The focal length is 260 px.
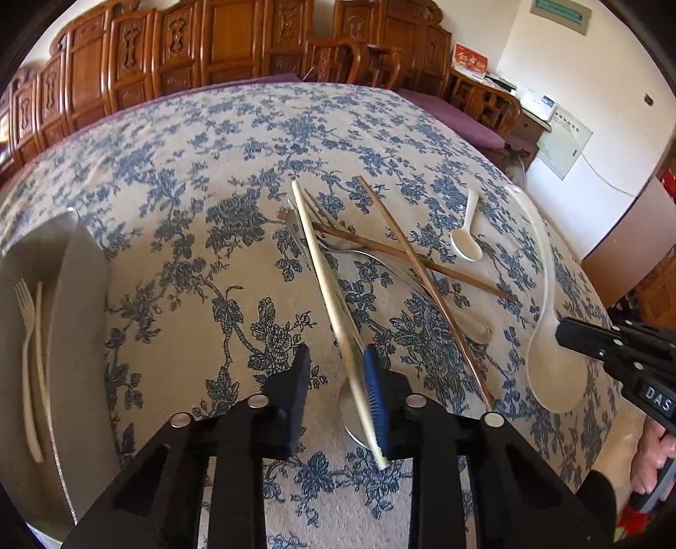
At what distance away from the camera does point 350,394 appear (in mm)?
133

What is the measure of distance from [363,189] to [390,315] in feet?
0.434

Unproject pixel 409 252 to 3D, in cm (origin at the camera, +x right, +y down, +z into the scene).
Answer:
(5.1, -2.5, 18.0)

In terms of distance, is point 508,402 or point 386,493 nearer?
point 386,493

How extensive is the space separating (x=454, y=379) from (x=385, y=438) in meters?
0.101

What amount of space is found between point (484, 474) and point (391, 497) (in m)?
0.085

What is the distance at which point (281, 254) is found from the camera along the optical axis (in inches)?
6.95

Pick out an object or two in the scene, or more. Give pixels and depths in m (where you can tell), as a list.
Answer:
- cream chopstick (324, 278)
- grey tray (75, 329)
- small cream spoon (465, 241): 0.216 m
- metal spoon (353, 415): 0.126 m
- cream fork (29, 316)

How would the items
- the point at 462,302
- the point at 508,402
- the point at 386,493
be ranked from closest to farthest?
the point at 386,493 → the point at 508,402 → the point at 462,302

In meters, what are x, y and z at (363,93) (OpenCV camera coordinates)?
(0.059, -0.436, 0.464)

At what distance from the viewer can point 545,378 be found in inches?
4.62

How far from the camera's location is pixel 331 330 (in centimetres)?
15.2

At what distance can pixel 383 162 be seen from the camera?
0.274 meters

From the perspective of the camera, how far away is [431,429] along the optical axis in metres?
0.063

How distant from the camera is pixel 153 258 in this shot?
0.156 metres

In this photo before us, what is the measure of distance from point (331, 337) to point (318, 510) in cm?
10.0

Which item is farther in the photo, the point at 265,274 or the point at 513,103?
the point at 513,103

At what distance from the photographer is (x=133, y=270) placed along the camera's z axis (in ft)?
0.485
